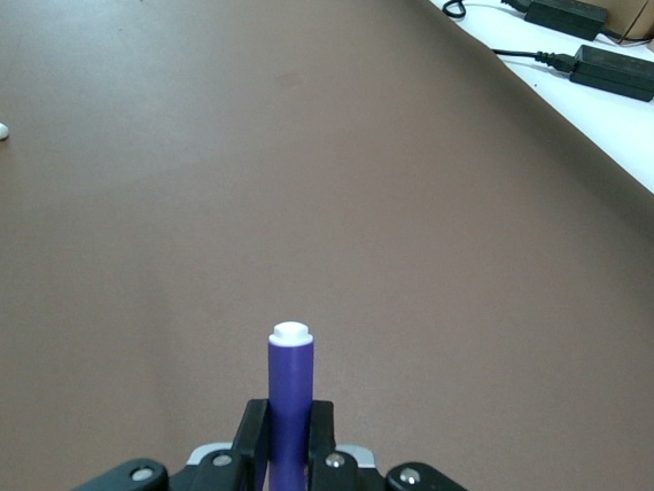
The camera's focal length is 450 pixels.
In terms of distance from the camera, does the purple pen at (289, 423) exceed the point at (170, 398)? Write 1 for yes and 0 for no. 0
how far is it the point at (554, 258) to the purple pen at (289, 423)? 13.4 inches.
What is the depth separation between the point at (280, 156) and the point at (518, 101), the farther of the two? 3.8 inches.
